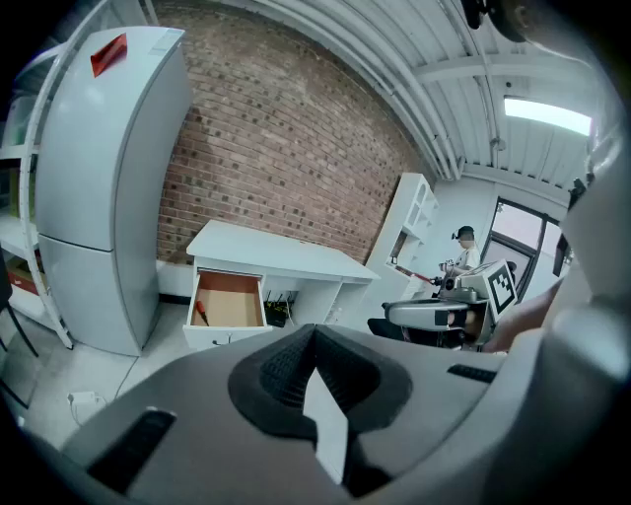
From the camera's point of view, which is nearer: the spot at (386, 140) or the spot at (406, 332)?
The spot at (406, 332).
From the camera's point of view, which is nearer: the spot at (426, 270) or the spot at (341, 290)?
The spot at (341, 290).
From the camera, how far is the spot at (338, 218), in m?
Roughly 1.51 m.
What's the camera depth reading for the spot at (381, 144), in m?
Roughly 1.41 m.
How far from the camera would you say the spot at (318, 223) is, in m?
Roughly 1.42 m.
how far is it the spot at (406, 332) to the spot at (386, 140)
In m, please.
Roughly 2.05 m.
